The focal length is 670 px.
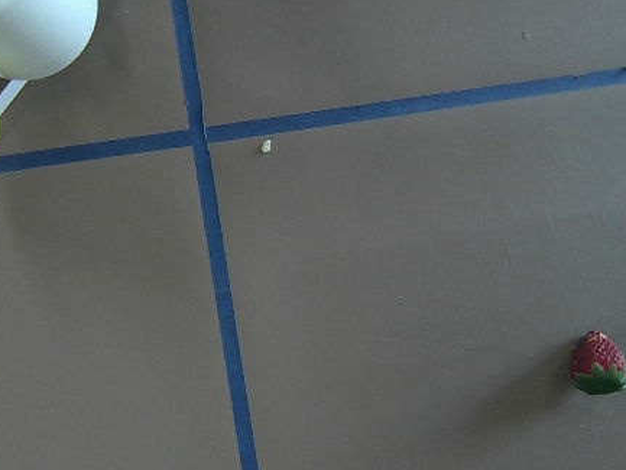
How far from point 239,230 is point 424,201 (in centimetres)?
11.3

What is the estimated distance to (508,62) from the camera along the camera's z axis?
41.9cm

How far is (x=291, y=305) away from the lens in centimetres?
39.9

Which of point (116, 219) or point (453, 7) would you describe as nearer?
point (116, 219)

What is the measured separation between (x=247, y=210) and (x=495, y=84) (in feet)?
0.552

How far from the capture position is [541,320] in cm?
41.3

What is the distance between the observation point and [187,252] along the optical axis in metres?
0.395

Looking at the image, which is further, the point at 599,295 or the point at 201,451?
the point at 599,295

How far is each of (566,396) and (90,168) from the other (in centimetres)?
31.6

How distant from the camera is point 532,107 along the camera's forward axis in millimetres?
419

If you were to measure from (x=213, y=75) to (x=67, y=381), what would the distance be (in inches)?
7.85

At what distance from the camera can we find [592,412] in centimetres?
41.3

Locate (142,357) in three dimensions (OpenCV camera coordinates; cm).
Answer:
(-10.0, 7.2, 38.9)

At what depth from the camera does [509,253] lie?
41.3 cm

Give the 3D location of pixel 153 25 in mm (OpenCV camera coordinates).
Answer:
(-94, -124, 400)

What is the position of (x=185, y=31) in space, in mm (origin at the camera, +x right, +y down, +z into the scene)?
(-76, -121, 402)

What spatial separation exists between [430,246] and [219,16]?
18.6 centimetres

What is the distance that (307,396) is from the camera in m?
0.397

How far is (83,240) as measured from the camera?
389 millimetres

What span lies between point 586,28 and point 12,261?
1.221 feet
